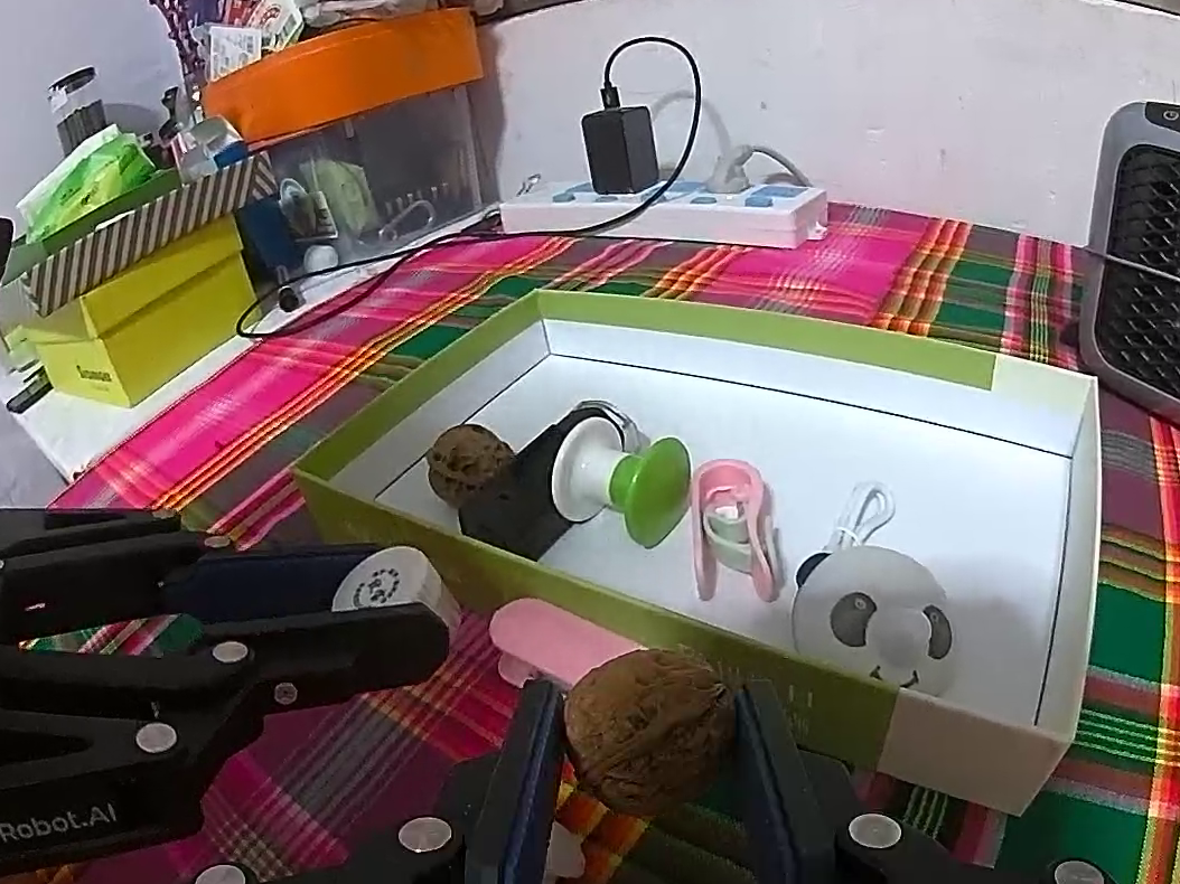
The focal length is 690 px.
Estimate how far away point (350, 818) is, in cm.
15.4
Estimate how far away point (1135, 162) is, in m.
0.186
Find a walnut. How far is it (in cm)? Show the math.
Position in the image: (647, 720)
Endpoints: (572, 762), (730, 699)
Apparent span = √((730 − 572)² + (762 − 699)²) = 170 px
Real span ≈ 2.8 cm
Distance = focal length × real span / apparent span = 690 × 2.8 / 170 = 11.4 cm
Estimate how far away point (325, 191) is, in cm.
51.3
